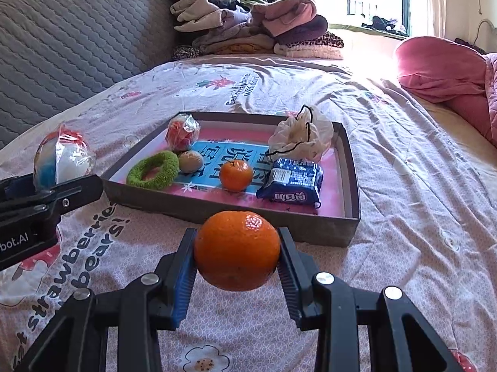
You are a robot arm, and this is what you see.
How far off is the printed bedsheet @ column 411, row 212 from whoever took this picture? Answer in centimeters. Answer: 21.9 centimeters
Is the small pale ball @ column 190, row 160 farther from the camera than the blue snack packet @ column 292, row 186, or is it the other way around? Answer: the small pale ball
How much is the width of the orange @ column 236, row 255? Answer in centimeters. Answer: 3.8 centimeters
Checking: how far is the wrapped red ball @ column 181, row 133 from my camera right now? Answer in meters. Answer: 0.337 meters
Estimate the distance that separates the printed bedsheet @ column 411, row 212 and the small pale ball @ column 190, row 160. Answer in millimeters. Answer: 285 millimeters
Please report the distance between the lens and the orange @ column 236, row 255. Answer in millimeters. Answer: 92 millimeters
